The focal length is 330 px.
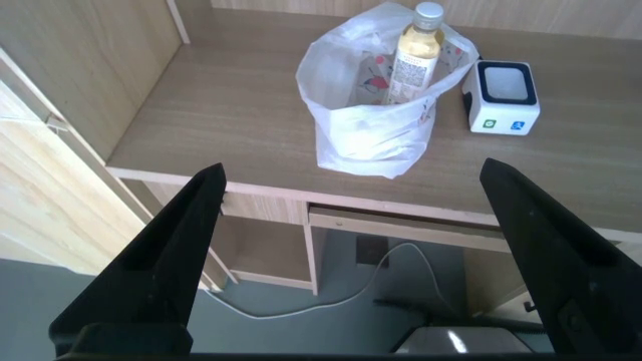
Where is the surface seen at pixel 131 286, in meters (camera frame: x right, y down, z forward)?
(-0.043, 0.022, 0.077)

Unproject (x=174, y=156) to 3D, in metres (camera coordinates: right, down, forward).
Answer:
(-0.231, -0.050, 0.528)

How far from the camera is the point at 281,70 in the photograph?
64.5 centimetres

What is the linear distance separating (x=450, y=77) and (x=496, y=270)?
0.675 meters

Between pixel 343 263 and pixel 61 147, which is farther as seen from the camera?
pixel 343 263

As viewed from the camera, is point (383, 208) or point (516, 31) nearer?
point (383, 208)

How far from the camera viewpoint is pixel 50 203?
24.98 inches

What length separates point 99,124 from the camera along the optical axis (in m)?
0.502

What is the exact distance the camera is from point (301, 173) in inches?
20.04

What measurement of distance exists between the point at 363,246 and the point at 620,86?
31.78 inches

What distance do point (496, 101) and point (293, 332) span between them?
0.863m

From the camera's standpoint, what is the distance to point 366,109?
0.428m

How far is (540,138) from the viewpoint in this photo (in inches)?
21.78

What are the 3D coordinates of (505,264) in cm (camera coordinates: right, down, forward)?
(49.2, 20.1, 89.3)

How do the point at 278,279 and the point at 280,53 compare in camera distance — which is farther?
the point at 278,279

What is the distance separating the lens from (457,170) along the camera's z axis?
515mm

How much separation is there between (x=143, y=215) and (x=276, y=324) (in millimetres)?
594

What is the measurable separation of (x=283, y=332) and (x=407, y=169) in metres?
0.756

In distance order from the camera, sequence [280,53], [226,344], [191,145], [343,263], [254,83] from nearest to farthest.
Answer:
[191,145] < [254,83] < [280,53] < [226,344] < [343,263]

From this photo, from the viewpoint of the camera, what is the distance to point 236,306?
109.0 cm

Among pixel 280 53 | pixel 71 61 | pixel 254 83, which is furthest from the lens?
pixel 280 53

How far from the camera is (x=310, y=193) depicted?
19.32 inches

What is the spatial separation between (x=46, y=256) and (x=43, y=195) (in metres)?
0.495
